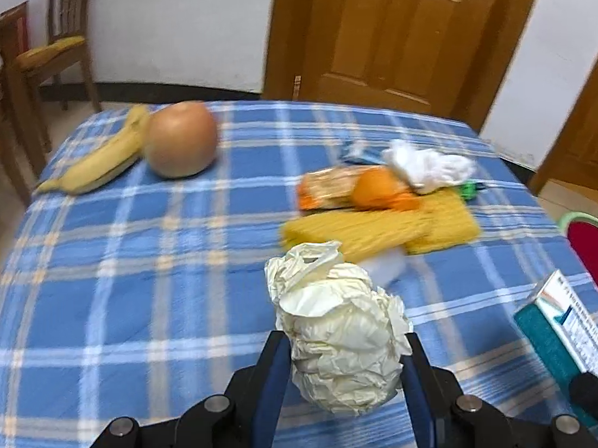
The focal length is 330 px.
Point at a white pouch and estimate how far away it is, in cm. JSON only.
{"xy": [347, 330], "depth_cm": 10.5}
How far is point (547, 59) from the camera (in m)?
1.00
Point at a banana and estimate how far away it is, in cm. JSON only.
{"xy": [118, 154], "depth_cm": 23.4}
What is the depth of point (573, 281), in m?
0.29
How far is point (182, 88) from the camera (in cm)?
132.5
